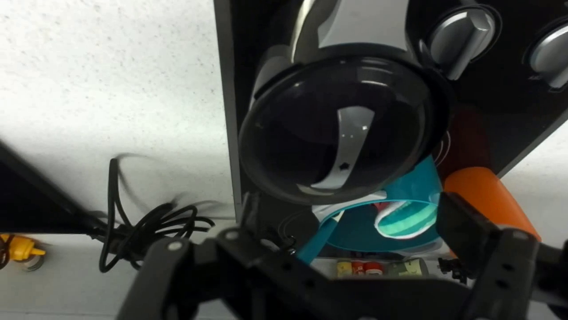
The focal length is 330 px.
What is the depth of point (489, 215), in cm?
30.2
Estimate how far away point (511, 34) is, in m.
0.222
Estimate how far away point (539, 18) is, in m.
0.212
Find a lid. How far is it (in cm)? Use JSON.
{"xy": [332, 136], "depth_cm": 16.7}
